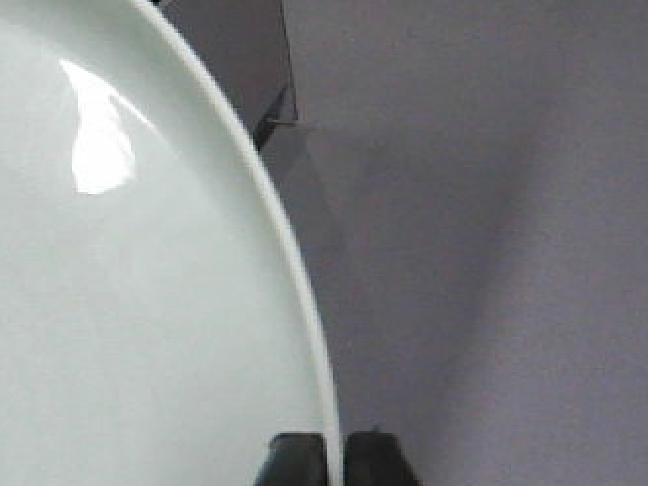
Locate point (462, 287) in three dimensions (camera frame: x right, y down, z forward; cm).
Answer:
(22.8, 7.3, 160.6)

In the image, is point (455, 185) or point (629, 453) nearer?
point (629, 453)

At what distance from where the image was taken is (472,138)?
1926mm

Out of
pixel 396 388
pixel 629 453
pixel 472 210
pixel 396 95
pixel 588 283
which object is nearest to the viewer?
pixel 629 453

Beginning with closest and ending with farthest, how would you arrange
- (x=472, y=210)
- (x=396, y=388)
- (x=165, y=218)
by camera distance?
1. (x=165, y=218)
2. (x=396, y=388)
3. (x=472, y=210)

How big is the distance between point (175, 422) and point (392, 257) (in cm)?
153.5

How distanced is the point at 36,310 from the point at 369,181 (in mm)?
1708

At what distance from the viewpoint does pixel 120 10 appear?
0.15 metres

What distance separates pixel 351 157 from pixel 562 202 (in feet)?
1.39

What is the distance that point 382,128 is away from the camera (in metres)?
1.99

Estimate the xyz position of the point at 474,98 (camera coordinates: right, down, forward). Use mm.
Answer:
(312, -302, 2035)

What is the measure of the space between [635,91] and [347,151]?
1.985 ft

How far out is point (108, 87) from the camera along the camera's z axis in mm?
159

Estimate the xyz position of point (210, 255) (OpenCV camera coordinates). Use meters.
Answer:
(-0.018, 0.002, 0.154)

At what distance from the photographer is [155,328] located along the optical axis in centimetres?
15.4

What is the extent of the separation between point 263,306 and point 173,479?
1.18 inches

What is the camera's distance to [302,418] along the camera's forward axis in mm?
145

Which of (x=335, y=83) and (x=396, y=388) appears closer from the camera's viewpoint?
(x=396, y=388)

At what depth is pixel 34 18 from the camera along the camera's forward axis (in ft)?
0.53

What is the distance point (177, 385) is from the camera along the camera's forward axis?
0.499ft

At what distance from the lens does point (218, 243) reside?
15.4 cm

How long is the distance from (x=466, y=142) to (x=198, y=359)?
1.80 m

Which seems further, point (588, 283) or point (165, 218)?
point (588, 283)
